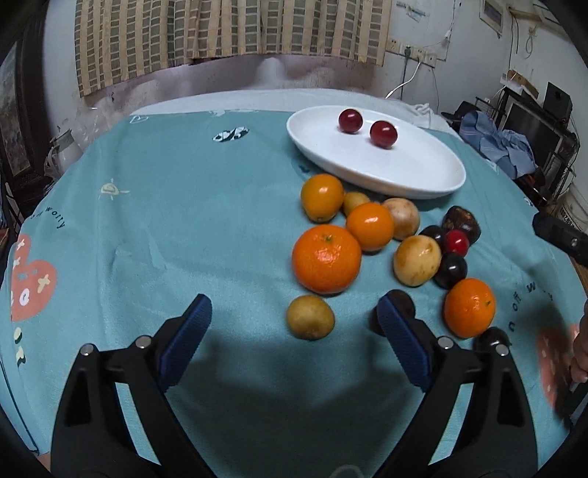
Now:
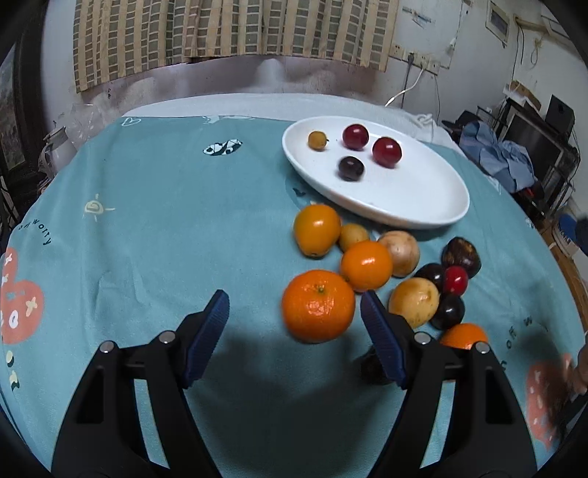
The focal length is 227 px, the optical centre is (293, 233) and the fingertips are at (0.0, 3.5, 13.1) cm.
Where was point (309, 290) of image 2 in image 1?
[317, 239]
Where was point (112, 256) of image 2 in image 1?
[128, 229]
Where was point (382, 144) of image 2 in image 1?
[379, 127]
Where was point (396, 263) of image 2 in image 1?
[397, 225]
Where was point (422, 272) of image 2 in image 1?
[422, 233]
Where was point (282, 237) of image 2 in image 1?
[290, 206]
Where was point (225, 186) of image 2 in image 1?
[235, 166]
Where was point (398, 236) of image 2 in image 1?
[398, 201]
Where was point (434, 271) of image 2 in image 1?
[435, 233]
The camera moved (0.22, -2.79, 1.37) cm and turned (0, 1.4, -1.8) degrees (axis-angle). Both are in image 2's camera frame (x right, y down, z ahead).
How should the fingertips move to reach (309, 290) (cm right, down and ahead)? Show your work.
Match in image 1: (317, 239)
Lens distortion: small
With the camera's turn undone = (317, 239) rotated by (0, -1.4, 1.8) degrees = (311, 240)
Parallax in y = 240 - 290 = -50 px
Pixels from centre = 240 - 233 = 7 px
Depth = (focal length × move down - pixels from centre × move ahead) / parallax = (227 × (-2.79) - 7 × 1.37) / (-50) = (-633.33 - 9.59) / (-50) = -642.92 / (-50) = 12.9 cm
Right of the camera = (x - centre x) × depth / focal length = (309 - 293) × 12.9 / 227 = 0.9 cm
Down from the camera = (y - centre y) × depth / focal length = (290 - 233) × 12.9 / 227 = 3.2 cm
From the fingertips = (right, down, depth) - fingertips = (0.9, 3.2, 12.9) - (0.0, 3.5, 13.1) = (0.9, -0.3, -0.2) cm
Would the fingertips close on that exact spot? yes
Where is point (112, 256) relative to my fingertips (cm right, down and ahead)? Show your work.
Match in image 1: (128, 229)
Lens distortion: too large to triangulate
Estimated depth ≈ 14.7 cm
Right of the camera ≈ -15.5 cm
Down from the camera ≈ 1.9 cm
From the fingertips = (right, down, depth) - fingertips = (-15.5, 1.9, 14.7) - (0.0, 3.5, 13.1) = (-15.5, -1.6, 1.6) cm
Would the fingertips close on that exact spot? no
